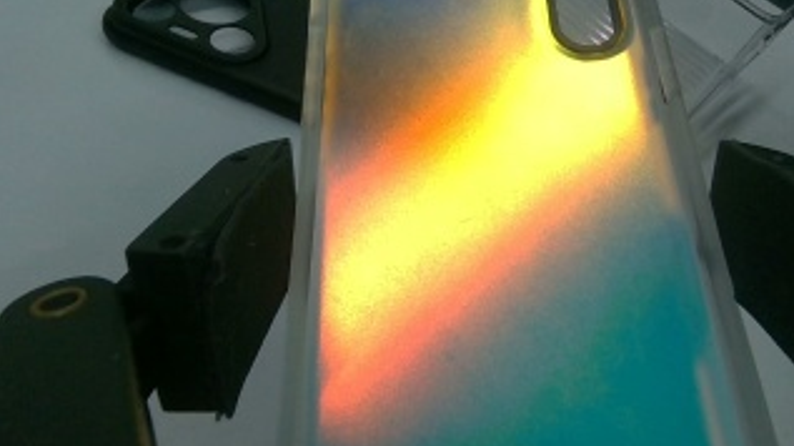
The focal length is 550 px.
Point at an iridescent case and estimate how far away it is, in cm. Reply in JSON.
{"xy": [517, 334], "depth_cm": 7.7}
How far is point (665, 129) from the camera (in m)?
0.091
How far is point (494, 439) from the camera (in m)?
0.071
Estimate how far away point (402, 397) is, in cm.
7.3
